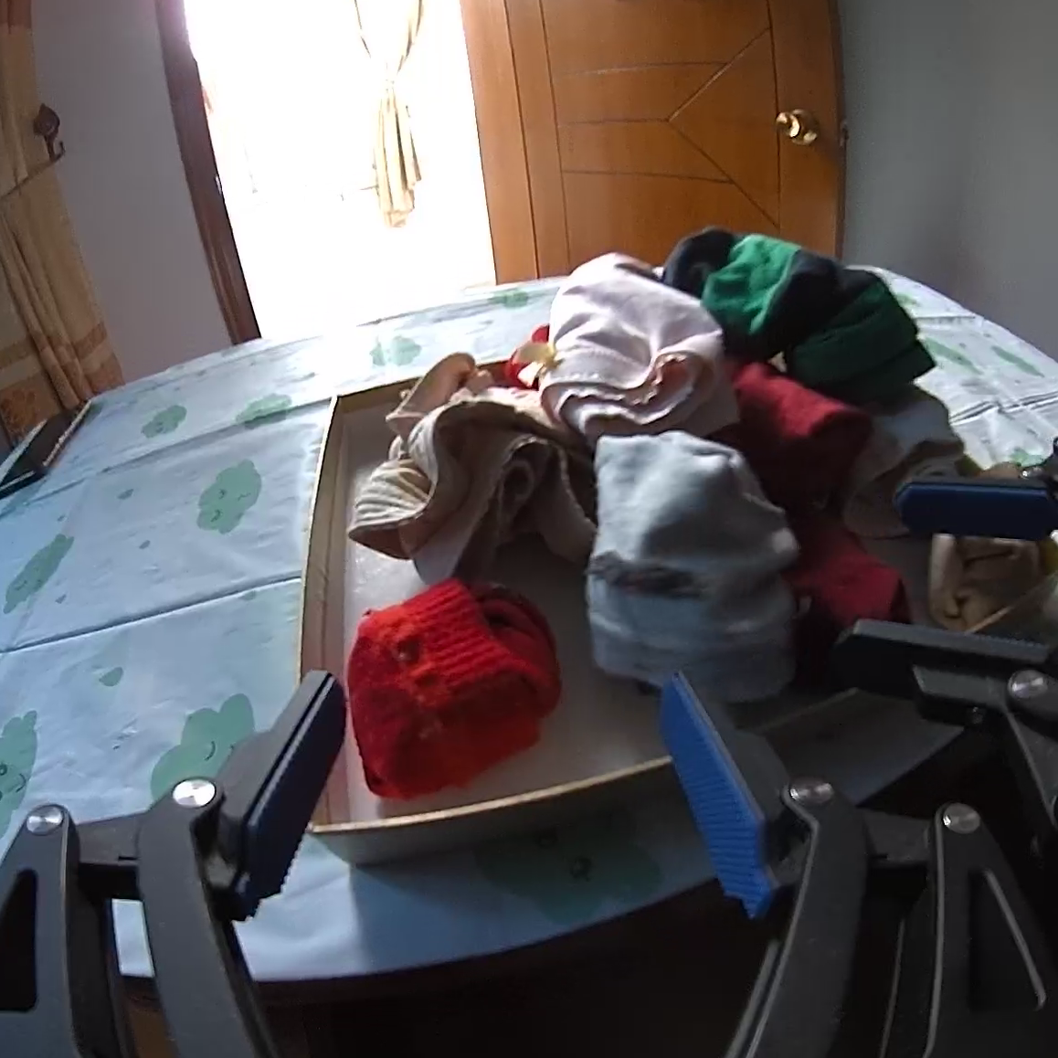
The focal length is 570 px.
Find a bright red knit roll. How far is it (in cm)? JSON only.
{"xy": [445, 690], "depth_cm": 14.2}
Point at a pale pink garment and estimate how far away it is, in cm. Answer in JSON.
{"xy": [632, 352], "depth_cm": 20.3}
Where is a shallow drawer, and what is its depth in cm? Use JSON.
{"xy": [322, 571], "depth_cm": 20.9}
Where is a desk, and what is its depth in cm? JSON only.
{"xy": [89, 553], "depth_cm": 26.6}
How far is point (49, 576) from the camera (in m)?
0.25
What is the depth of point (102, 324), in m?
0.76
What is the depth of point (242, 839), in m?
0.07
